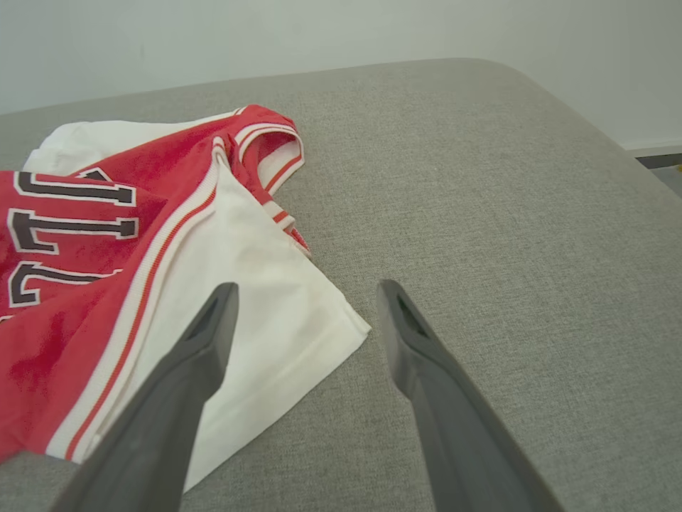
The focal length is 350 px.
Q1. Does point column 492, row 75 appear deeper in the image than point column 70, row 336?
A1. yes

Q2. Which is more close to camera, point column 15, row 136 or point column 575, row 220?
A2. point column 575, row 220

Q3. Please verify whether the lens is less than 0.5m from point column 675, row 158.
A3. no

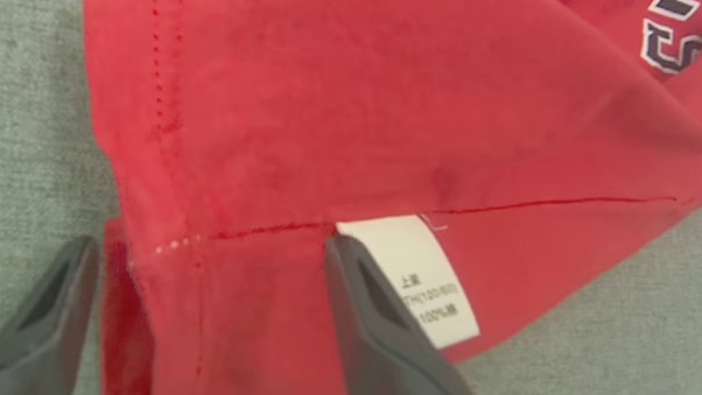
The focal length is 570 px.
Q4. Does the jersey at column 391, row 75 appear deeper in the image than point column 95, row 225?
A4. yes

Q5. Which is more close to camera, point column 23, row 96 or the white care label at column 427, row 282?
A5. point column 23, row 96

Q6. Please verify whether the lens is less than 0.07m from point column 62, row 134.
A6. no

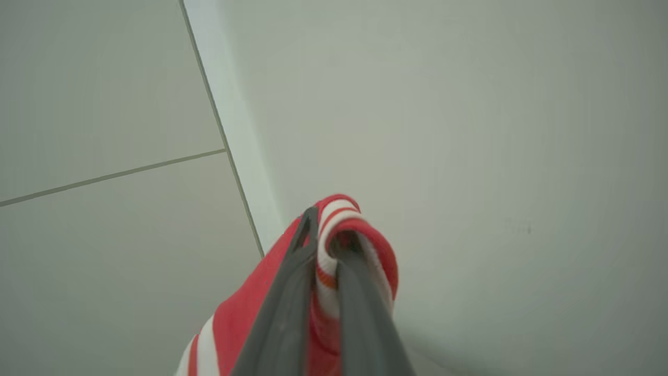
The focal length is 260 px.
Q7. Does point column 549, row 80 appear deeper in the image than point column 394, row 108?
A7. no

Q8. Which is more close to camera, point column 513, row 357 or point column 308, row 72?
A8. point column 513, row 357

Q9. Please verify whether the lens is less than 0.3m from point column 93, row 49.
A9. no

